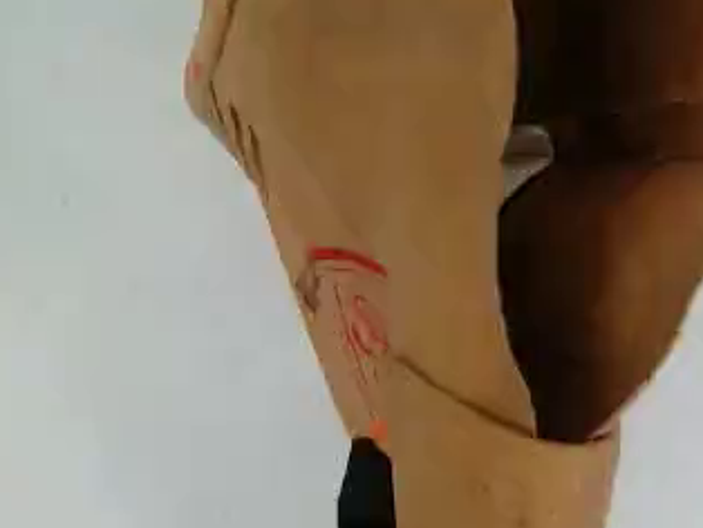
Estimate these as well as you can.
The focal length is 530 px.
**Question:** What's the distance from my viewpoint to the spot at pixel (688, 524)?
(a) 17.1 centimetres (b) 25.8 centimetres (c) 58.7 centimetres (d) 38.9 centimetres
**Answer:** c

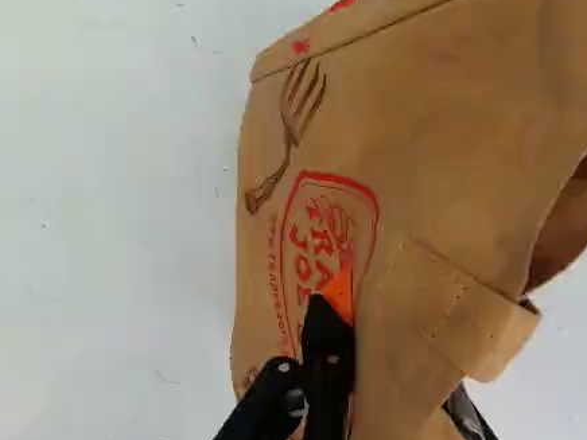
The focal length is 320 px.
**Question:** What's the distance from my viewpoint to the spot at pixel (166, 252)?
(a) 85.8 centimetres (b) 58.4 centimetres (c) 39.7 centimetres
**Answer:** c

